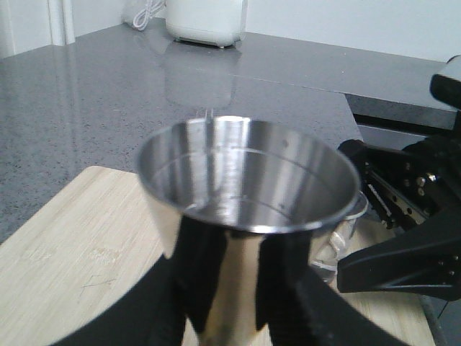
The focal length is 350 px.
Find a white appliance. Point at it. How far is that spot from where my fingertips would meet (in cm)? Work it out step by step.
Where the fingertips would meet: pixel (229, 259), depth ≈ 11.6 cm
White appliance: pixel (209, 21), depth ≈ 90.2 cm
Forward = object depth − fingertip depth = 90.2 − 11.6 = 78.6 cm
Right of the fingertips ≈ -5.4 cm
Down from the fingertips ≈ -37.8 cm
Distance = √(forward² + right² + down²) = √(78.6² + (-5.4)² + (-37.8)²) = 87.4 cm
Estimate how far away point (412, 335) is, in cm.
21.3
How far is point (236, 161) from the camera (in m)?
0.114
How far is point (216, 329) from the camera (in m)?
0.090
